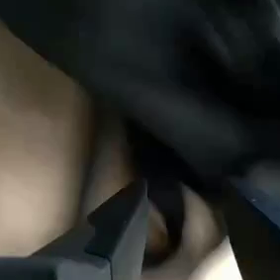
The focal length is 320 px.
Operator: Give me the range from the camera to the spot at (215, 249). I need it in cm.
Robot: Maybe 24.3 centimetres.
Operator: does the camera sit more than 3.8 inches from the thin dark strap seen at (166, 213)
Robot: yes
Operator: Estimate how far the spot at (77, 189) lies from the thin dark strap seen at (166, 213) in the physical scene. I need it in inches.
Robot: About 2.6 inches, straight-line.
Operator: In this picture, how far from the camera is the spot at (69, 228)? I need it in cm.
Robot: 19.8 centimetres or so.
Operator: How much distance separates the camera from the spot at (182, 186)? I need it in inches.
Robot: Maybe 9.4 inches.
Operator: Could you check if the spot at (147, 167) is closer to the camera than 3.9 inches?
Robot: no
